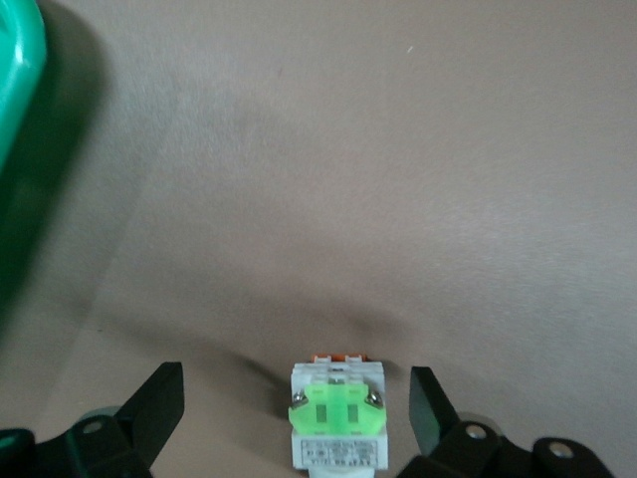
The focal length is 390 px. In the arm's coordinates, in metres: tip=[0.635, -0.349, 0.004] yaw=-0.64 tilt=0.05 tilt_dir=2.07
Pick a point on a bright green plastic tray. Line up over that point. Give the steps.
Bright green plastic tray: at (23, 44)
Going straight down, the gripper lands at: (297, 389)
Error right in the image ≈ -0.091 m
Error up in the image ≈ 0.136 m
Image right, in the arm's axes = (cos(yaw), sin(yaw)) = (cos(-0.64), sin(-0.64)) = (0.802, -0.597)
Image up, in the arm's axes = (-sin(yaw), cos(yaw)) = (0.597, 0.802)
Move = error right * image right + error up * image up = -0.091 * (0.802, -0.597) + 0.136 * (0.597, 0.802) = (0.008, 0.163) m
Target = tip + move = (0.635, -0.349) + (0.008, 0.163) = (0.643, -0.186) m
Length of the move = sqrt(0.008^2 + 0.163^2) = 0.163 m
Already lined up (within 0.02 m)? 0.163 >= 0.02, so no
